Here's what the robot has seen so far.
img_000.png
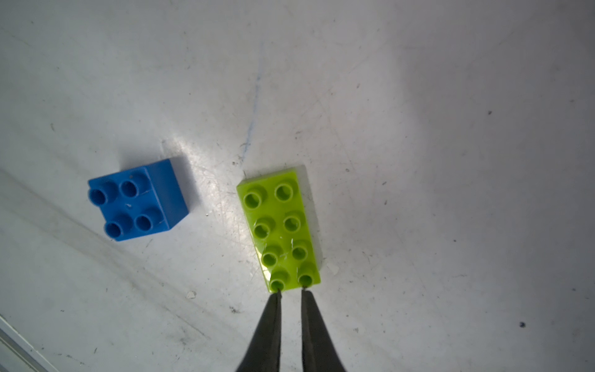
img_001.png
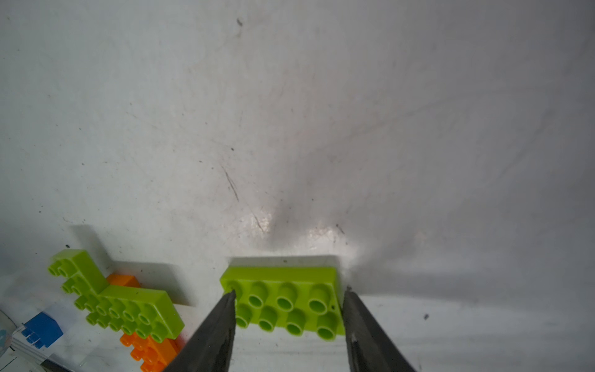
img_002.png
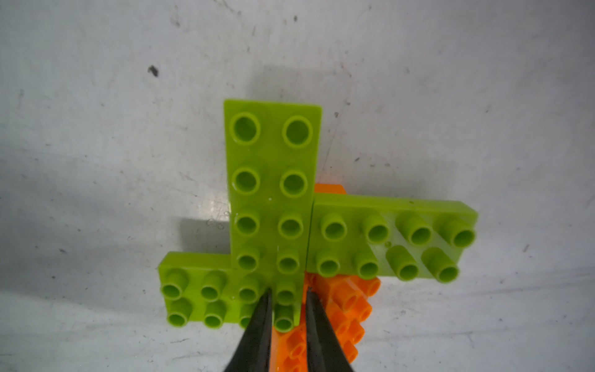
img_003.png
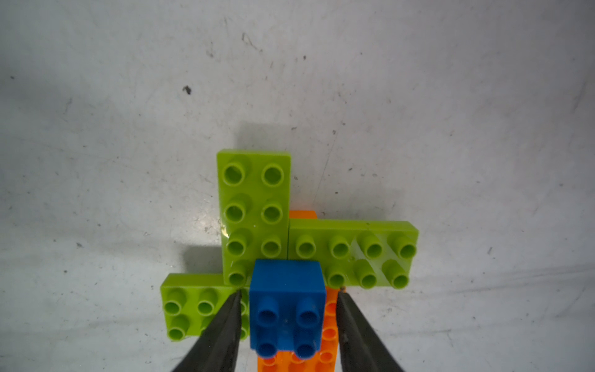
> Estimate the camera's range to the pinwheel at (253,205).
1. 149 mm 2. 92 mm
2
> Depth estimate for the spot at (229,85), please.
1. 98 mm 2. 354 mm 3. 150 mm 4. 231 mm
1
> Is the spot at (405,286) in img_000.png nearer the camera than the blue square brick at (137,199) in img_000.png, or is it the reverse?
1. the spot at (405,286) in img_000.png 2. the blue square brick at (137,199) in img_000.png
2
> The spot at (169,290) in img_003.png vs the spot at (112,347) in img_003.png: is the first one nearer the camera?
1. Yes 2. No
1
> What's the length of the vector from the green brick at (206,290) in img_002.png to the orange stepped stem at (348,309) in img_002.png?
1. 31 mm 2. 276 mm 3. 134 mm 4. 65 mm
4
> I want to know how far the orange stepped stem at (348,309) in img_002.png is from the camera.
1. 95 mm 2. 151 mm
1
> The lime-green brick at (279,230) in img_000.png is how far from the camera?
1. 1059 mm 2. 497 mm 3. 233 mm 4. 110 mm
4
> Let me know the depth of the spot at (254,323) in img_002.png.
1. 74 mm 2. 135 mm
1
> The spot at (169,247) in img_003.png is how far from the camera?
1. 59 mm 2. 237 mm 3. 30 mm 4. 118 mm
4
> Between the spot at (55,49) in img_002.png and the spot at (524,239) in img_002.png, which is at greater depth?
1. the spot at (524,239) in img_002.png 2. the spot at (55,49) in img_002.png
1
